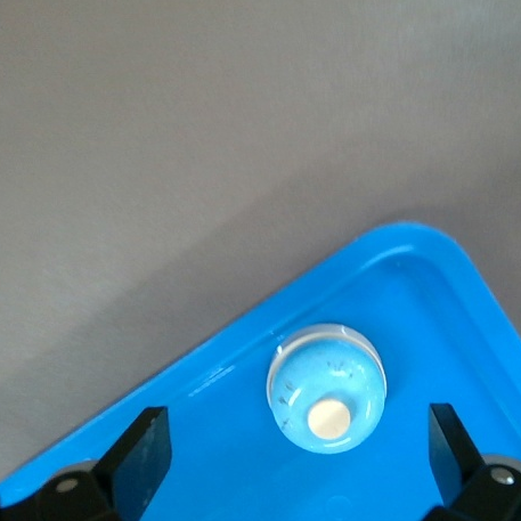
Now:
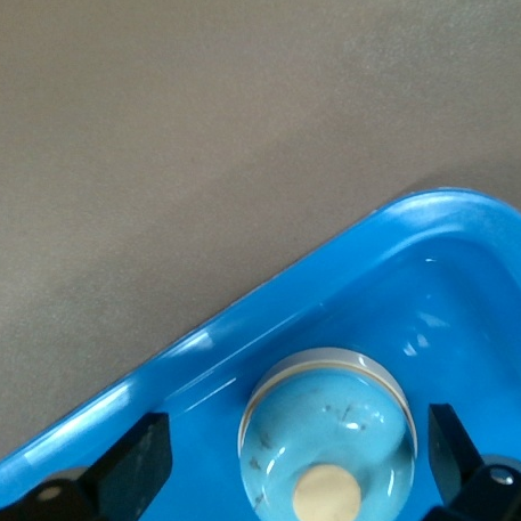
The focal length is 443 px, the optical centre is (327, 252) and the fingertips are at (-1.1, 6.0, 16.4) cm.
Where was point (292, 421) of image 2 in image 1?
[306, 373]
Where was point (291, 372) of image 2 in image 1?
[303, 341]
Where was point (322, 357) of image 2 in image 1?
[324, 332]
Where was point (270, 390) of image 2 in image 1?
[291, 353]
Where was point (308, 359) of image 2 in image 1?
[315, 334]
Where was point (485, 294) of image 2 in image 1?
[434, 289]
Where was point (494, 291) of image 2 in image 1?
[439, 287]
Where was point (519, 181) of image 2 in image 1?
[452, 216]
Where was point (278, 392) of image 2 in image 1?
[296, 355]
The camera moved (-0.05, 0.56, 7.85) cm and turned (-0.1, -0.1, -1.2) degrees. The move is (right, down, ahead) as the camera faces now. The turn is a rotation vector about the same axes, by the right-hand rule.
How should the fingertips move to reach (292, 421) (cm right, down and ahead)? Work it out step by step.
In image 1: (306, 373)
Lens distortion: small
Without the rotation = (306, 373) rotated by (0.1, 0.1, 1.2) degrees = (304, 372)
Parallax in y = 372 - 421 = -49 px
Pixels from centre = 372 - 252 = 120 px
Depth = (focal length × move down - pixels from centre × move ahead) / parallax = (443 × 0.56 - 120 × 7.85) / (-49) = (248.08 - 942) / (-49) = -693.92 / (-49) = 14.2 cm
Right of the camera = (x - centre x) × depth / focal length = (292 - 327) × 14.2 / 443 = -1.1 cm
Down from the camera = (y - centre y) × depth / focal length = (421 - 252) × 14.2 / 443 = 5.4 cm
Offset = (right, down, depth) - fingertips = (-1.1, 5.4, 14.2) - (-1.1, 6.0, 16.4) = (0.0, -0.6, -2.2) cm
Would closing now pinch that exact spot? yes
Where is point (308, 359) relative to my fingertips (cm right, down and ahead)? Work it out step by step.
In image 1: (315, 334)
Lens distortion: small
Without the rotation = (315, 334) rotated by (0.1, 0.1, 1.2) degrees = (314, 333)
Parallax in y = 333 - 359 = -26 px
Pixels from centre = 333 - 252 = 81 px
Depth = (focal length × move down - pixels from centre × move ahead) / parallax = (443 × 0.56 - 81 × 7.85) / (-26) = (248.08 - 635.85) / (-26) = -387.77 / (-26) = 14.9 cm
Right of the camera = (x - centre x) × depth / focal length = (308 - 327) × 14.9 / 443 = -0.6 cm
Down from the camera = (y - centre y) × depth / focal length = (359 - 252) × 14.9 / 443 = 3.6 cm
Offset = (right, down, depth) - fingertips = (-0.6, 3.6, 14.9) - (-1.1, 6.0, 16.4) = (0.5, -2.4, -1.5) cm
Would closing now pinch that exact spot? no
